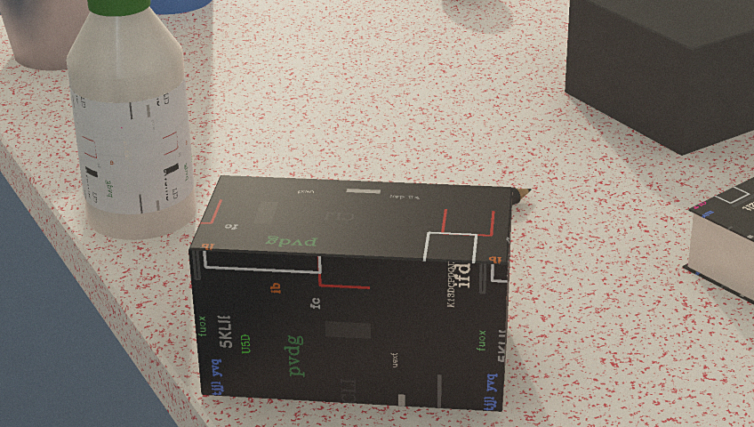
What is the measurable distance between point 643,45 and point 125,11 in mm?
291

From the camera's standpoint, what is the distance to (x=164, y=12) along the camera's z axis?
1005 millimetres

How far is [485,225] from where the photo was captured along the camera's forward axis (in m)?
0.605

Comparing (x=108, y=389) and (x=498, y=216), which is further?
(x=108, y=389)

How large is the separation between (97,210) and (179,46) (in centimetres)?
9.3

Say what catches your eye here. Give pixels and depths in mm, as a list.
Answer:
- box (353,292): 594 mm

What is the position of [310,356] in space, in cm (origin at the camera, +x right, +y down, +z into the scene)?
(-2.8, 5.9, 61.2)

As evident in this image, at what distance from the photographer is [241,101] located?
2.897ft

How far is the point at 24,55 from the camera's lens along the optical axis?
0.926 metres

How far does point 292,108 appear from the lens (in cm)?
87.4

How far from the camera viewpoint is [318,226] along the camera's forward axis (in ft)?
1.990

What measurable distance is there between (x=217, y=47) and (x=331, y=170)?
7.41 inches

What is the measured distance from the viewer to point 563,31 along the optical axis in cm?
97.0

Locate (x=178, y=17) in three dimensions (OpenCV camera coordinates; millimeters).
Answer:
(-135, -133, 1001)

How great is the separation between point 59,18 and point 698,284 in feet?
1.417

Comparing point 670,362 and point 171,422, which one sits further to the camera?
point 171,422

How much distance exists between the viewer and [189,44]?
0.959 metres

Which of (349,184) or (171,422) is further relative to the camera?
(171,422)
